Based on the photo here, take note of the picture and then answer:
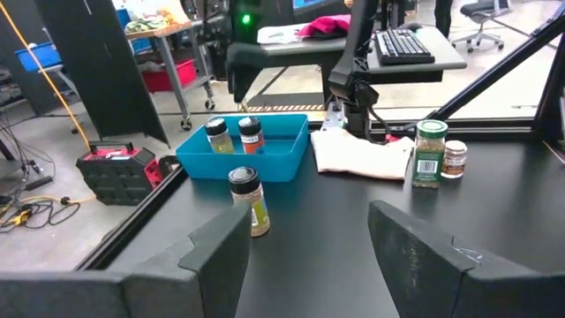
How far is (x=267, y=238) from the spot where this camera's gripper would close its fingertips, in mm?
348

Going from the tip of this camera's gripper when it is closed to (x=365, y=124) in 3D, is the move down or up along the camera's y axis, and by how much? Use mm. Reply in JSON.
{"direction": "up", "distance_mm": 104}

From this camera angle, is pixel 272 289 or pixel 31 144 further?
pixel 31 144

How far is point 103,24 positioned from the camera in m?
2.255

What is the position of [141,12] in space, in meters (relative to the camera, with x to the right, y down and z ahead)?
(-1.334, -1.384, 2.635)

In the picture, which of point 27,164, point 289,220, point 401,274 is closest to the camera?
point 401,274

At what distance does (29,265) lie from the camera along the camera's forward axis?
1676mm

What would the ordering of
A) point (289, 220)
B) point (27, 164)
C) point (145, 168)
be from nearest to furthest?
point (289, 220) → point (145, 168) → point (27, 164)

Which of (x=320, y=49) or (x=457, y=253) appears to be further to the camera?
(x=320, y=49)

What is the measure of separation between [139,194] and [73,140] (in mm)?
1968

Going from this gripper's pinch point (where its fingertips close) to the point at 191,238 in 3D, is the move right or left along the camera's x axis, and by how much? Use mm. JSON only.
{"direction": "left", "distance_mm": 34}

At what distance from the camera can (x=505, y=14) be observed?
417.5 cm

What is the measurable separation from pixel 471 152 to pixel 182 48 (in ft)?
11.324

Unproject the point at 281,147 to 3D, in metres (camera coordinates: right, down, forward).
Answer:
(-0.009, -0.032, 0.672)

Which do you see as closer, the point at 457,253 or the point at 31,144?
the point at 457,253

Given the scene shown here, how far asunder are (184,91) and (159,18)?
2.352ft

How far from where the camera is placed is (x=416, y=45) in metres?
0.965

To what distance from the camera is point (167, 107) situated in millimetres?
3548

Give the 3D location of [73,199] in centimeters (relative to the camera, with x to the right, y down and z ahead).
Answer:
(-165.9, 29.4, 222.2)

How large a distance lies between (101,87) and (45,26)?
66.8cm

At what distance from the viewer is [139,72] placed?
7.814 feet

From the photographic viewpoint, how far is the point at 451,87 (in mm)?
2860

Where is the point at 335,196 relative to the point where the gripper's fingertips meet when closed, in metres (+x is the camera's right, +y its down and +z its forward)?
(0.077, 0.042, 0.393)

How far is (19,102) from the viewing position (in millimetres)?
3938

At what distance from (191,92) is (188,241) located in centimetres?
409.0

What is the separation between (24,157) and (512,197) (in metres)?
3.627

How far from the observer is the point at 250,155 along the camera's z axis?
0.533 meters
